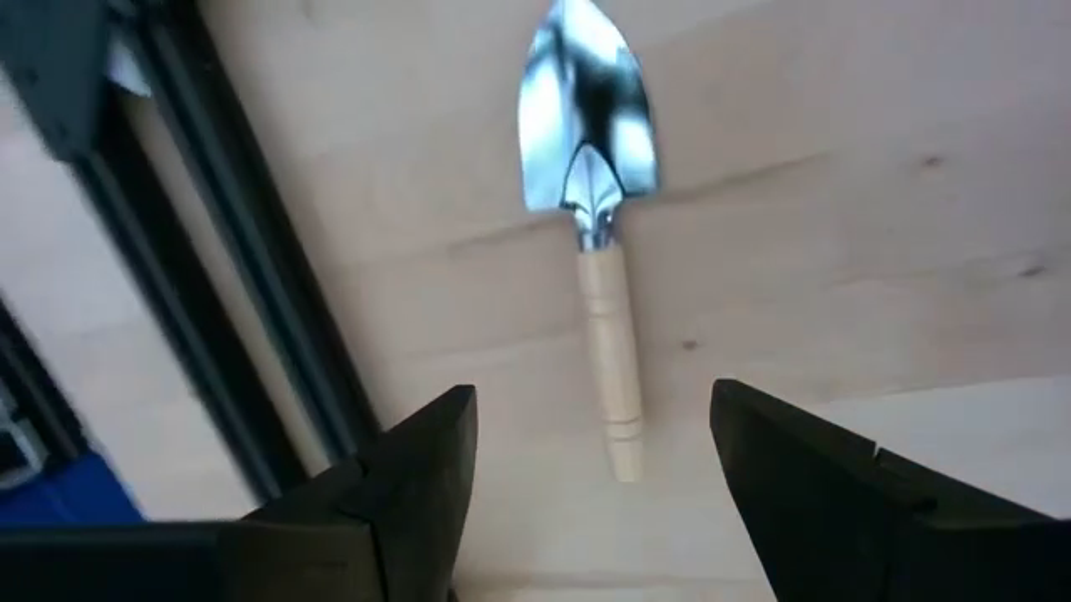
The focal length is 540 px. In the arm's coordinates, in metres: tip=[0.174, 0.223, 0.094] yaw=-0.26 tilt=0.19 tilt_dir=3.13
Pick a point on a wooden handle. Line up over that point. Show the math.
Wooden handle: pixel (604, 285)
Where the gripper would land: (618, 254)
Offset right in the image ≈ -0.005 m
Offset up in the image ≈ -0.012 m
Image right, in the arm's axes = (cos(yaw), sin(yaw)) = (cos(-0.26), sin(-0.26)) = (0.966, -0.257)
Image up, in the arm's axes = (-sin(yaw), cos(yaw)) = (0.257, 0.966)
Move = offset right × image right + offset up × image up = -0.005 × (0.966, -0.257) + (-0.012) × (0.257, 0.966) = (-0.008, -0.010) m
Target = tip + move = (0.174, 0.223) + (-0.008, -0.010) = (0.166, 0.213) m
Distance to move = √((-0.008)² + (-0.010)²) = 0.013 m
Lined up before moving (within 0.02 m)? 0.013 < 0.02, so yes
